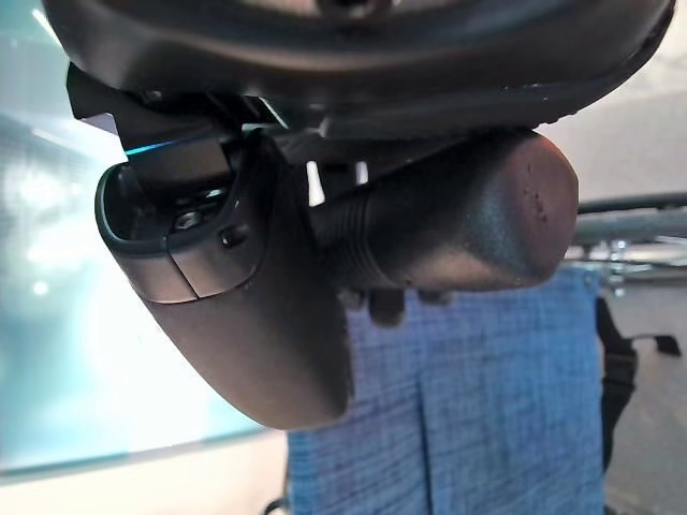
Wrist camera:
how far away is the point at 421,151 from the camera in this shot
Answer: approximately 8.1 cm
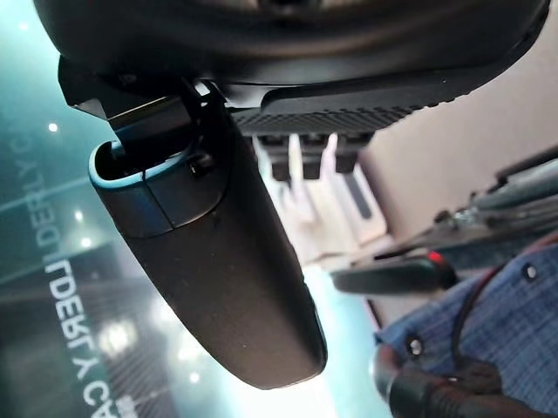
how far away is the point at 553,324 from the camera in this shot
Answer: approximately 21.8 cm
